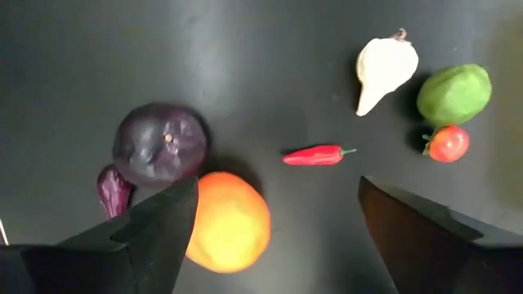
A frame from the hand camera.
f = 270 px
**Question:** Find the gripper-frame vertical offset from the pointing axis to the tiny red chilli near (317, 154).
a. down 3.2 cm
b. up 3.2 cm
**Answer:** a

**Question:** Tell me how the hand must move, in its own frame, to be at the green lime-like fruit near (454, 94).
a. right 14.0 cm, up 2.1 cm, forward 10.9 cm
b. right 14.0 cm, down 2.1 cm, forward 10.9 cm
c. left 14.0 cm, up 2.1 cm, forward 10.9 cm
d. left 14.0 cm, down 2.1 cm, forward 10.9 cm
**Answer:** a

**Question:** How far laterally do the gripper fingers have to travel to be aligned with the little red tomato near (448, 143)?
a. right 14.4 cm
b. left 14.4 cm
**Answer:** a

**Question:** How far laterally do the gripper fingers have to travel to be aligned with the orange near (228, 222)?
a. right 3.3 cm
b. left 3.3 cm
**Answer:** b

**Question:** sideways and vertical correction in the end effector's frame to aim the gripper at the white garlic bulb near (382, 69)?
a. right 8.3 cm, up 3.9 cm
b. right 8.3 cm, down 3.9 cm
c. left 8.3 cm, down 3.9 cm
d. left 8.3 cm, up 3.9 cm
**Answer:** a

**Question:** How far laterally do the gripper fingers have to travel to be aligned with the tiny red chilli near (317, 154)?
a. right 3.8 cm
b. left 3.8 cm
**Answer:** a

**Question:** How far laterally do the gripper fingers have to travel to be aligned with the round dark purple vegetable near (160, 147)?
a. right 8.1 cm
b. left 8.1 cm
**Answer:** b

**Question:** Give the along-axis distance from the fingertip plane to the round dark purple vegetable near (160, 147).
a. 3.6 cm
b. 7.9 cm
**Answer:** b

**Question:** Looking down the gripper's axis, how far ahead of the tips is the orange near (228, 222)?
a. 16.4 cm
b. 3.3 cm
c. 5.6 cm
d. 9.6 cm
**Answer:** c

